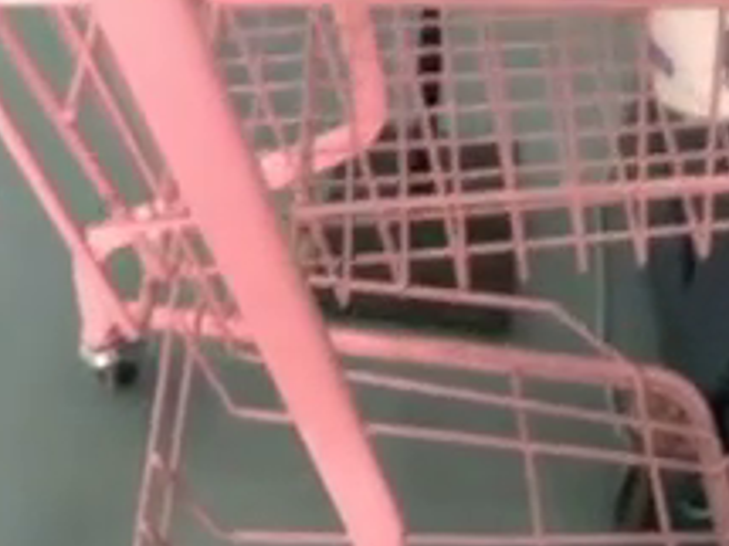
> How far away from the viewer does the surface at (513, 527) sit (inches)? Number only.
39.1
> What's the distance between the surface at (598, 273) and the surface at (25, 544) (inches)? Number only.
25.1
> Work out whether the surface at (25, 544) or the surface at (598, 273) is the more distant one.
surface at (598, 273)
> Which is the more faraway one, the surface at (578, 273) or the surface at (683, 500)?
surface at (578, 273)
